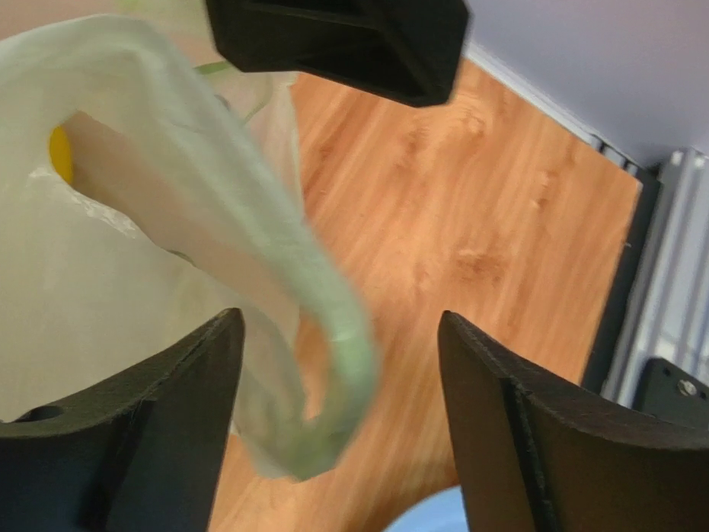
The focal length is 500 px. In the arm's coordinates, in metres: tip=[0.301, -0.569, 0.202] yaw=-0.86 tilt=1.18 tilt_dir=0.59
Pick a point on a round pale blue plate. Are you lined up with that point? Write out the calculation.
Round pale blue plate: pixel (445, 506)
Going straight down, the gripper lands at: (263, 366)
Offset right in the picture: about 0.115 m
Offset up in the picture: about -0.084 m
Picture right, in the arm's axes = (cos(yaw), sin(yaw)) = (cos(-0.86), sin(-0.86)) = (0.652, -0.758)
Picture up, in the arm's axes = (-sin(yaw), cos(yaw)) = (0.758, 0.652)
Move = offset right * picture right + offset up * picture up = 0.115 * (0.652, -0.758) + (-0.084) * (0.758, 0.652) = (0.011, -0.142) m
New position = tip + move = (0.301, -0.569) + (0.011, -0.142) = (0.312, -0.711) m
Length of the move = sqrt(0.011^2 + (-0.142)^2) = 0.142 m
Lined up (within 0.02 m)? 0.142 >= 0.02, so no
